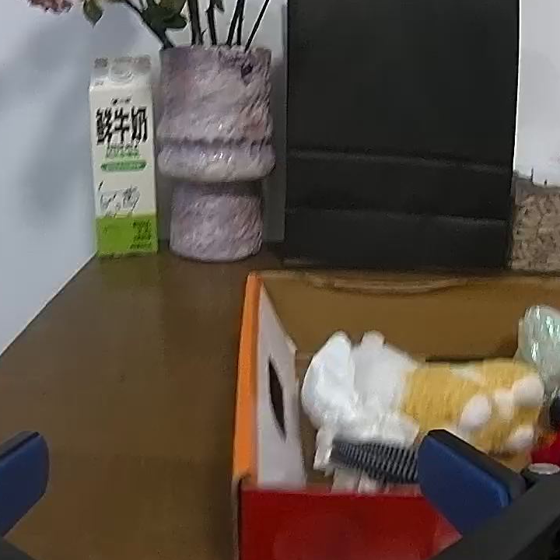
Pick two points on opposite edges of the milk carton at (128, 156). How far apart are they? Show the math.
Physical size ~ 7.2 cm
Edge pixels: (91, 157), (154, 156)
Size in pixels = sqrt((154 - 91)**2 + (157 - 156)**2) = 63 px
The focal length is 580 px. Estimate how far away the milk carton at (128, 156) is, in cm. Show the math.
Distance from the camera = focal length * physical size / size in pixels = 580 * 7.2 / 63 = 66.3 cm
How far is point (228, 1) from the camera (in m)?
0.580
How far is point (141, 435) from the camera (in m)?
0.353
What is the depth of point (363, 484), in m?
0.218
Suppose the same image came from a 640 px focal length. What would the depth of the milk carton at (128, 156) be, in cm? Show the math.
Distance from the camera = focal length * physical size / size in pixels = 640 * 7.2 / 63 = 73.1 cm
